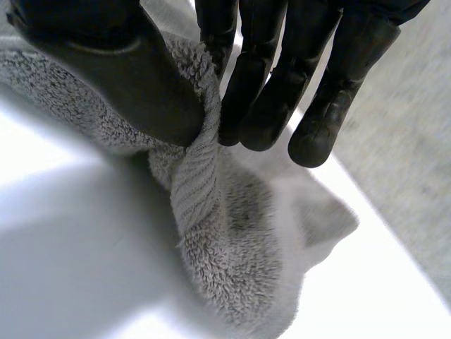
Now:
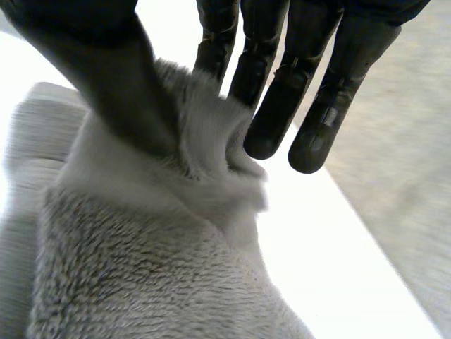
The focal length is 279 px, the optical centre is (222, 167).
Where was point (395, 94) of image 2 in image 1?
out of view
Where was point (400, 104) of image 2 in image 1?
out of view
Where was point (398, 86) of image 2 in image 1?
out of view
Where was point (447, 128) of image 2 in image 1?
out of view
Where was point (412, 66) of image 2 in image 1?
out of view
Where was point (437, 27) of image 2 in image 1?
out of view
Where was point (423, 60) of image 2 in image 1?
out of view
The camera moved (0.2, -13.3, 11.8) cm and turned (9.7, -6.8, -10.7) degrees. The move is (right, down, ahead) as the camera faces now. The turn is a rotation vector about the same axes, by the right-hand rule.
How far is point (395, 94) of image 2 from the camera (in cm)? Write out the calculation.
Match in image 1: out of view, so can't triangulate
Depth by eye ≈ 56.4 cm
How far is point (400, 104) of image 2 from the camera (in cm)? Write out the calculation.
Match in image 1: out of view, so can't triangulate
Depth by eye ≈ 55.6 cm
